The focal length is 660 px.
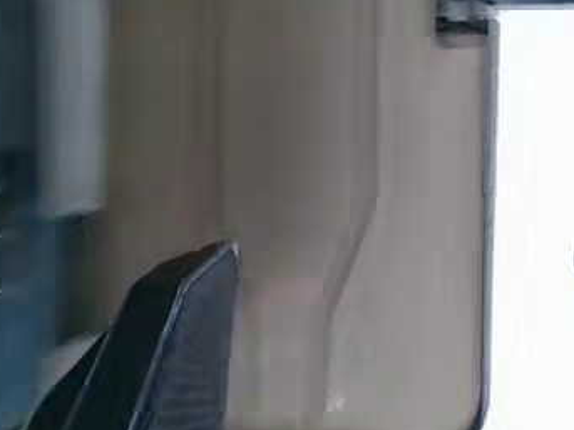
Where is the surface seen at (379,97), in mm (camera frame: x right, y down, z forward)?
(29, -36, 205)

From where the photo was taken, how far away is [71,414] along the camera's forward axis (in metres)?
0.063

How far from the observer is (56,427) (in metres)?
0.062

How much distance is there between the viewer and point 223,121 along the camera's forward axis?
180 mm

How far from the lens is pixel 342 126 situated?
0.658ft

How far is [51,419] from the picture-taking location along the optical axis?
0.063 m

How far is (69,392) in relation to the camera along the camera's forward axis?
6.5 cm

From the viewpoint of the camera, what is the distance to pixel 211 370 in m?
0.082

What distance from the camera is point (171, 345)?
0.070 m

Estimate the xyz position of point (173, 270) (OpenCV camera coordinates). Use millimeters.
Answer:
(-14, 7, 84)

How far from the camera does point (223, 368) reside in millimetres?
89
